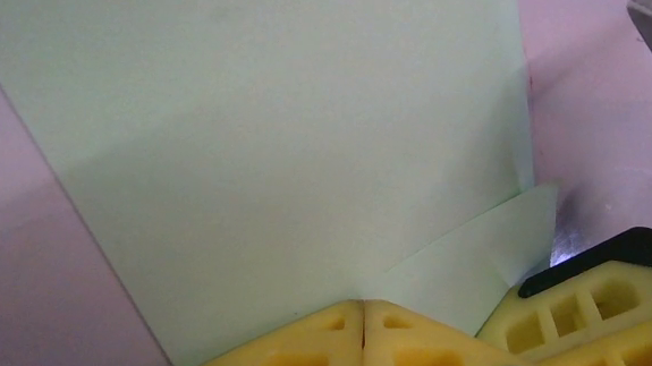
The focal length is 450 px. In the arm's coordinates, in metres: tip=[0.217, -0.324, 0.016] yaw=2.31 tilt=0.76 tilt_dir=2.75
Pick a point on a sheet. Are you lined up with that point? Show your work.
Sheet: pixel (277, 91)
Going straight down, the gripper lands at: (355, 318)
Error right in the image ≈ -0.018 m
Error up in the image ≈ 0.049 m
Image right, in the arm's axes = (cos(yaw), sin(yaw)) = (cos(2.31), sin(2.31)) = (-0.674, 0.739)
Image up, in the arm's axes = (-sin(yaw), cos(yaw)) = (-0.739, -0.674)
Move = error right × image right + error up × image up = -0.018 × (-0.674, 0.739) + 0.049 × (-0.739, -0.674) = (-0.024, -0.046) m
Target = tip + move = (0.217, -0.324) + (-0.024, -0.046) = (0.193, -0.370) m
Distance to move = √((-0.024)² + (-0.046)²) = 0.052 m
Lined up (within 0.02 m)? 0.052 ≥ 0.02, so no
